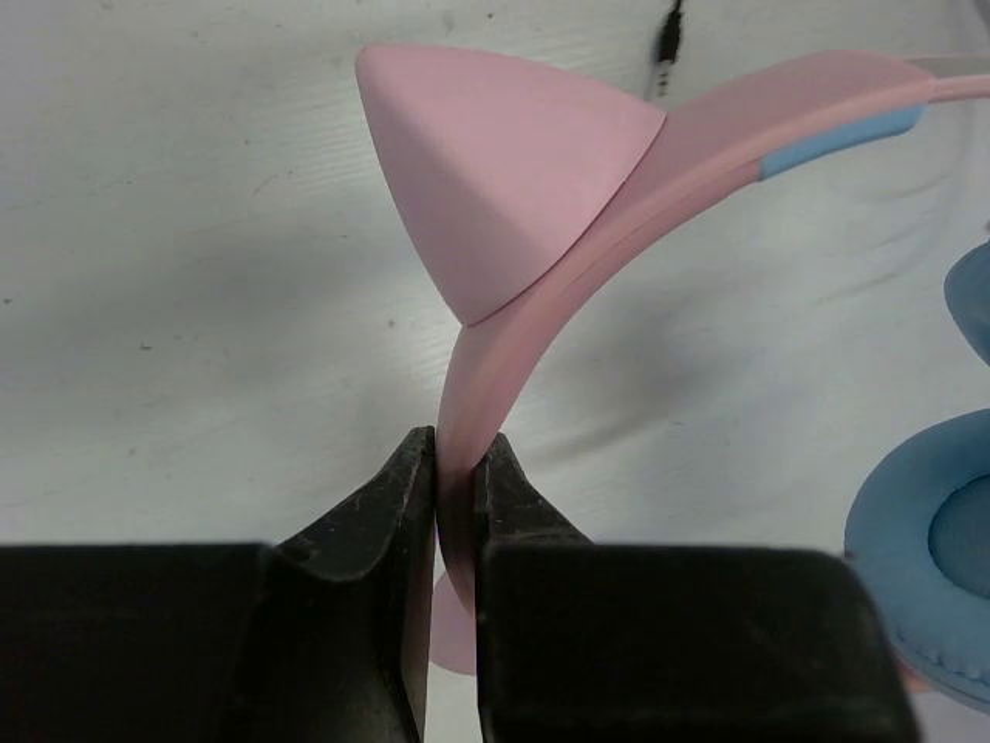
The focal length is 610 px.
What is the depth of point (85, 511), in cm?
24.3
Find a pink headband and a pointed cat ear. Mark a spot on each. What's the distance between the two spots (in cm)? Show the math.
Pink headband: pixel (534, 177), depth ≈ 9.9 cm
Pointed cat ear: pixel (506, 150), depth ≈ 10.0 cm
Gap across the image ≈ 0.6 cm
Depth gap = 10.0 - 9.9 = 0.1 cm
Total distance = √(gap across the image² + depth gap²) = √(0.6² + 0.1²) = 0.6 cm
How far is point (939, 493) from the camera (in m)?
0.172
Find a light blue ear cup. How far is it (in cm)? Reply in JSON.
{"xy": [919, 517], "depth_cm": 17.0}
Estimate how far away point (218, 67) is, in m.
0.218
